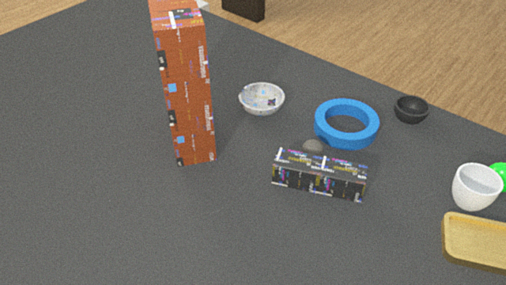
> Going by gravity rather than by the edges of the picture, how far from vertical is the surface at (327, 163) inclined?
90°.
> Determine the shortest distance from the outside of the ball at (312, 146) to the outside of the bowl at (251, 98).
9.2cm.
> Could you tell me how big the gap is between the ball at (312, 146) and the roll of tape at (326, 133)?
2.5cm.
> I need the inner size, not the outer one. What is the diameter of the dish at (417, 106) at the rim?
5.3cm.
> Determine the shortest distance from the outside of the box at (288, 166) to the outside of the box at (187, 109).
9.8cm.
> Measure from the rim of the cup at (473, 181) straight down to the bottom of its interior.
4.6cm.
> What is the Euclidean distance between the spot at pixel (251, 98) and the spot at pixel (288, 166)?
21.6cm.
